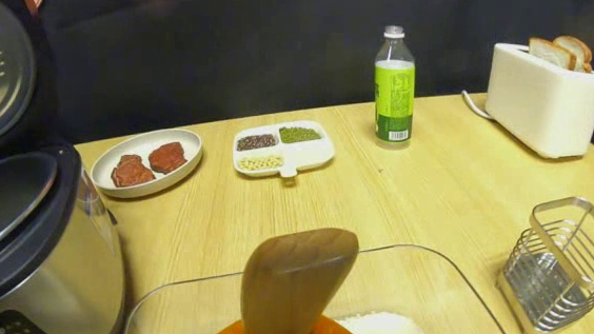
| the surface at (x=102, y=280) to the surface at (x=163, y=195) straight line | 0.259 metres |
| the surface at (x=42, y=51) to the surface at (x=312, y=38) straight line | 0.529 metres |
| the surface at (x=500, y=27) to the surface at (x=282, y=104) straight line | 0.595 metres |
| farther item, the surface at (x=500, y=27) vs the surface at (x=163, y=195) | The surface at (x=500, y=27) |
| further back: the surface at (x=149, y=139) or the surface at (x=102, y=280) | The surface at (x=149, y=139) |
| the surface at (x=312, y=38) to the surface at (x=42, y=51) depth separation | 0.408 metres |
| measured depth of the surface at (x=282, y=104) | 0.738 metres |
